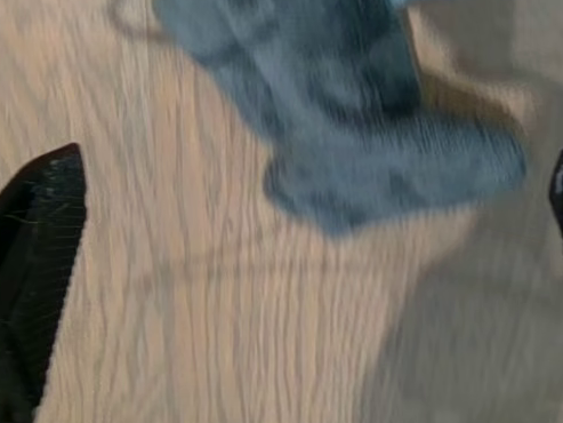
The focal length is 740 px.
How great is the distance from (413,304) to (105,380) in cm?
20.6

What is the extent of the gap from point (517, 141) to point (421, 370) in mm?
161

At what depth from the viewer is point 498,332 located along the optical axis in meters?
0.402

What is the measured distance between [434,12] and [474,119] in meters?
0.050

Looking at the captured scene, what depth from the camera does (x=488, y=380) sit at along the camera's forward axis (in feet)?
1.380

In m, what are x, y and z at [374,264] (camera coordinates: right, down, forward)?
(0.048, 0.028, 0.395)

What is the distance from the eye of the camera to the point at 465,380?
424mm

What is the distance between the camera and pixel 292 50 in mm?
283

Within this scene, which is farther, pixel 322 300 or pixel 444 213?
pixel 322 300

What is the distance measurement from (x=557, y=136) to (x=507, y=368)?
0.466 feet

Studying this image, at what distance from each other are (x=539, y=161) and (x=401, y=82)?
0.088 metres

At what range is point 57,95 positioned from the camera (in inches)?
14.60

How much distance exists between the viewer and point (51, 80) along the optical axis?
367 mm

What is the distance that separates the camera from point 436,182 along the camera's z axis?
0.326 m

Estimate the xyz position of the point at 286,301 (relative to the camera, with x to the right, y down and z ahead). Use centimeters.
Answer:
(0.2, 5.0, 41.7)

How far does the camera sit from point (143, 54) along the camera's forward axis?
1.154ft

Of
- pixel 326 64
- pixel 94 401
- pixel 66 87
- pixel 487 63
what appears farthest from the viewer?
pixel 94 401

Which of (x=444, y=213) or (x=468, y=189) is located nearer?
(x=468, y=189)

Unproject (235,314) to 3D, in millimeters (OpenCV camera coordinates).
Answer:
(-27, 60, 429)

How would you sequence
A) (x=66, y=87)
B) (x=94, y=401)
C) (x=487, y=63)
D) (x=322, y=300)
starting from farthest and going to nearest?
1. (x=94, y=401)
2. (x=322, y=300)
3. (x=66, y=87)
4. (x=487, y=63)

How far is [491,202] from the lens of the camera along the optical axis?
36.2 centimetres

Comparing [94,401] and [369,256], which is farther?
[94,401]

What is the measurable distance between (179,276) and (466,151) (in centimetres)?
18.4
